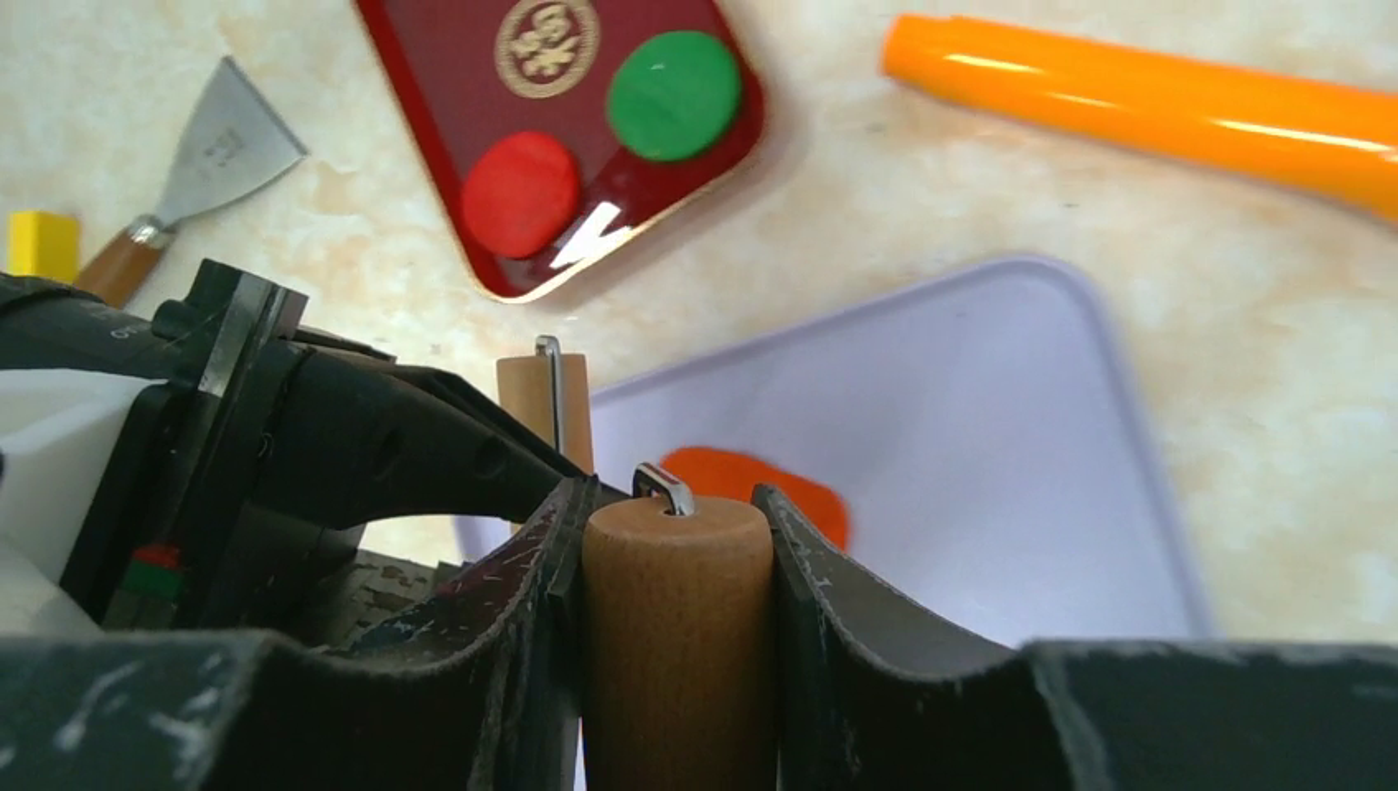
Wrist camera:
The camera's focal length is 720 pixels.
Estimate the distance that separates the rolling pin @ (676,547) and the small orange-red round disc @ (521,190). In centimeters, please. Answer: 29.2 centimeters
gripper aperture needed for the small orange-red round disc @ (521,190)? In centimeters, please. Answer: 6.3 centimeters
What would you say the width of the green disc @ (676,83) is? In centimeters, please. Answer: 6.3 centimeters
